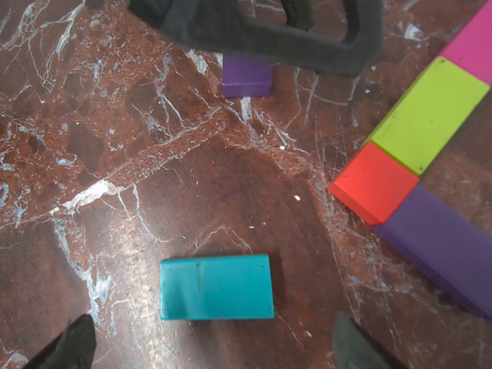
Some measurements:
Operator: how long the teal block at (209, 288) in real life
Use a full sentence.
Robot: In the real world, the longest dimension of the teal block at (209, 288) is about 6.0 centimetres.
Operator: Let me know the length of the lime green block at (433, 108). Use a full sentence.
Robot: A ruler laid along the lime green block at (433, 108) would read about 5.9 centimetres.
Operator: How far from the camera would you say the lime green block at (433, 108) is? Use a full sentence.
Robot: The distance from the camera to the lime green block at (433, 108) is 13.2 centimetres.
